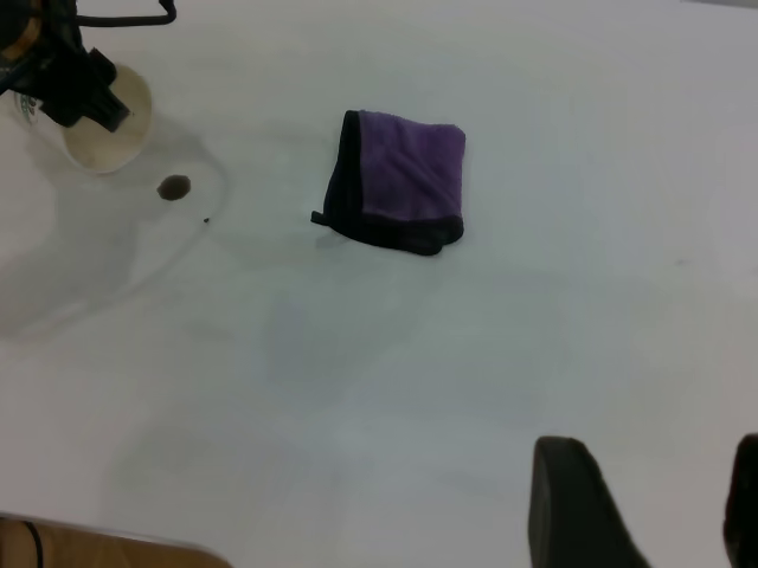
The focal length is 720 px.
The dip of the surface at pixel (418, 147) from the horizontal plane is 10°.
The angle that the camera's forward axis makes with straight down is 31°.
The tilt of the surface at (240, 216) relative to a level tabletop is 0°.
